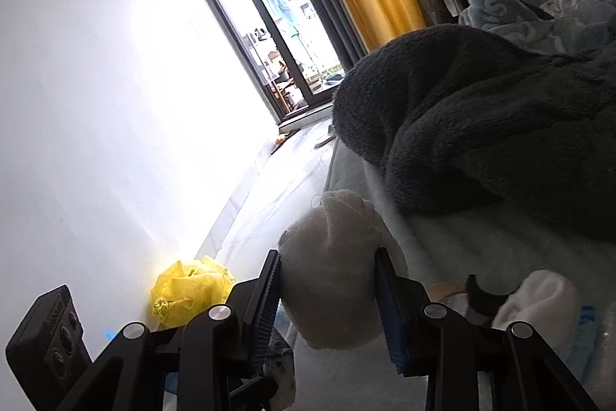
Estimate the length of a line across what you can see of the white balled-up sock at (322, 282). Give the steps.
Actual size ~ 5.3 cm
Edge pixels: (284, 306), (393, 240)
Apparent size = sqrt((393 - 284)**2 + (306 - 240)**2) = 127 px
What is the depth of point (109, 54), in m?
0.995
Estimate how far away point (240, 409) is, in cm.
11.7
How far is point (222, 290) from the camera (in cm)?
95.4
